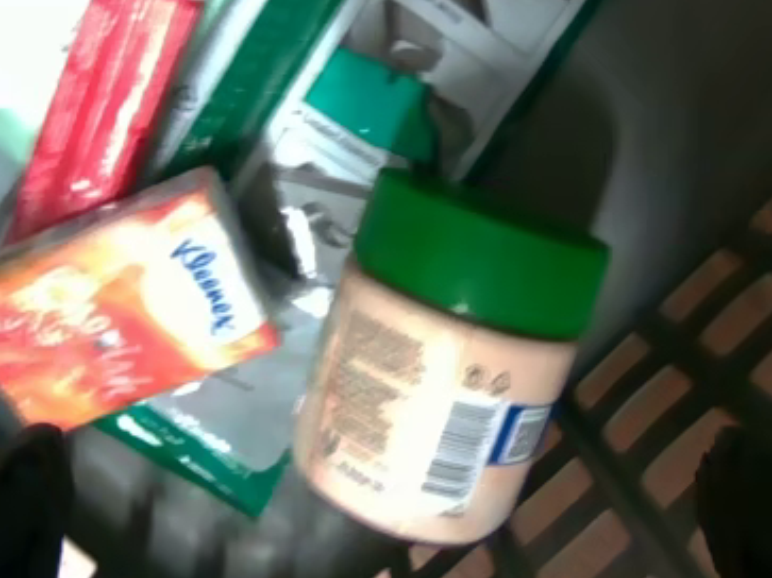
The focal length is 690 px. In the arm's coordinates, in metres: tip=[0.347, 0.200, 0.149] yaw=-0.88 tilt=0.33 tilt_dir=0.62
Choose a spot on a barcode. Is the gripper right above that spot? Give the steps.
Barcode: pixel (466, 438)
Going straight down, the gripper lands at: (368, 324)
Offset right in the image ≈ 0.023 m
Offset up in the image ≈ -0.024 m
Image right, in the arm's axes = (cos(yaw), sin(yaw)) = (cos(-0.88), sin(-0.88)) = (0.637, -0.771)
Image up, in the arm's axes = (-sin(yaw), cos(yaw)) = (0.771, 0.637)
Move = offset right × image right + offset up × image up = 0.023 × (0.637, -0.771) + (-0.024) × (0.771, 0.637) = (-0.004, -0.033) m
New position = tip + move = (0.347, 0.200) + (-0.004, -0.033) = (0.343, 0.167) m
Distance to move = √((-0.004)² + (-0.033)²) = 0.033 m
Lined up (within 0.02 m)? 0.033 ≥ 0.02, so no
